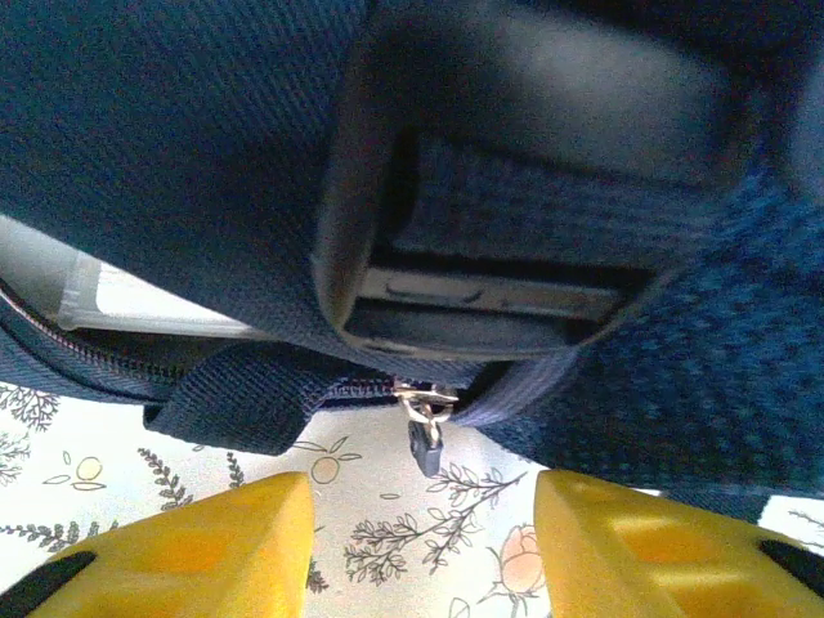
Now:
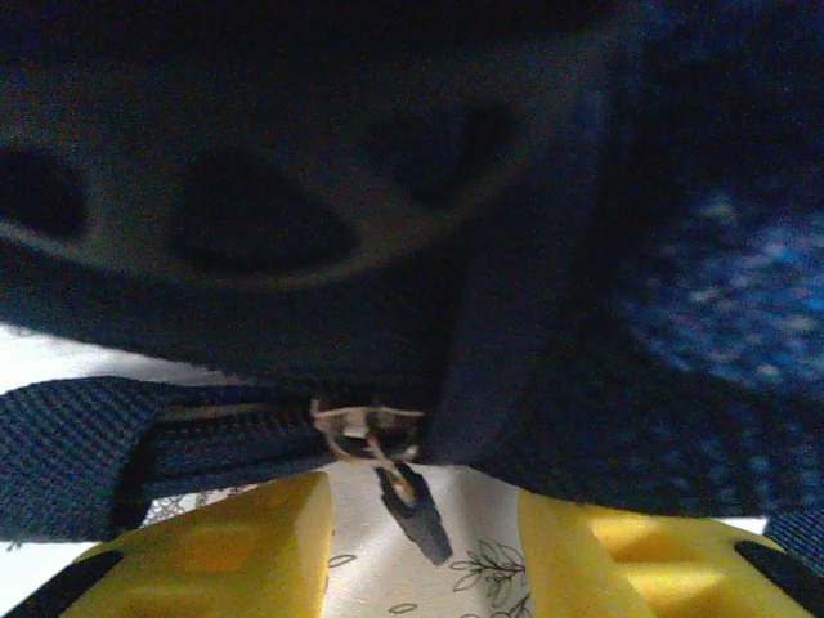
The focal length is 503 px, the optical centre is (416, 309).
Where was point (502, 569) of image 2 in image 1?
[464, 484]
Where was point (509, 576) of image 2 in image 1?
[466, 489]
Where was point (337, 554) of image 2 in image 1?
[348, 452]
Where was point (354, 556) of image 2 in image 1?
[360, 456]
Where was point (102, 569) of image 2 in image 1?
on the gripper
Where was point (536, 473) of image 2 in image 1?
on the gripper
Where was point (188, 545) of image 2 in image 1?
on the gripper
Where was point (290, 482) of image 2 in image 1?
on the gripper
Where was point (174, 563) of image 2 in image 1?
on the gripper
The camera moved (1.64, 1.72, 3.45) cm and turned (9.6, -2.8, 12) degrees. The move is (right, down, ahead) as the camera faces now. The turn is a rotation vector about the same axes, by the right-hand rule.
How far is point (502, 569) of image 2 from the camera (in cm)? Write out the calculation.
Match in image 1: (464, 484)
Lens distortion: small
Corrected for the turn = (464, 484) rotated by (-9.6, 2.8, -12) degrees = (541, 568)
Parallax in x = 541 − 502 = 39 px
Pixels from centre = 541 − 416 = 125 px
Depth = (focal length × move right − pixels from centre × move ahead) ÷ parallax = (503 × 1.64 − 125 × 3.45) ÷ 39 = (824.92 − 431.25) ÷ 39 = 393.67 ÷ 39 = 10.1 cm
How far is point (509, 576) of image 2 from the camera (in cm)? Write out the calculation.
Match in image 1: (466, 489)
Lens distortion: small
Corrected for the turn = (466, 489) rotated by (-9.6, 2.8, -12) degrees = (545, 574)
Parallax in x = 545 − 509 = 36 px
Pixels from centre = 545 − 416 = 129 px
Depth = (focal length × move right − pixels from centre × move ahead) ÷ parallax = (503 × 1.64 − 129 × 3.45) ÷ 36 = (824.92 − 445.05) ÷ 36 = 379.87 ÷ 36 = 10.6 cm
